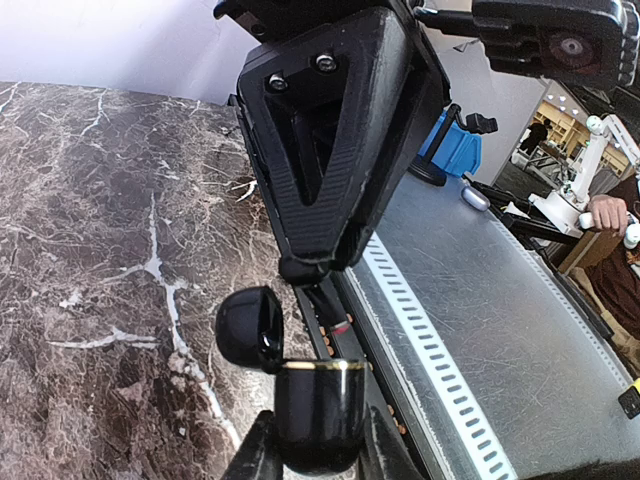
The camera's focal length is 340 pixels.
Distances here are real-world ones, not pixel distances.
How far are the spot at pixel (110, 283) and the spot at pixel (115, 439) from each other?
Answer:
about 11.2 cm
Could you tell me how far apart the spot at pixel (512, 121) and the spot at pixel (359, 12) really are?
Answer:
about 134.8 cm
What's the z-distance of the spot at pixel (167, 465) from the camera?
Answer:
about 14.1 cm
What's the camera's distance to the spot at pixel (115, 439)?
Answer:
about 13.9 cm
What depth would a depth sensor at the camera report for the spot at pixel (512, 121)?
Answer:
about 112.7 cm
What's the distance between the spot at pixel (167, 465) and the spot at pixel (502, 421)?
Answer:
about 25.7 cm
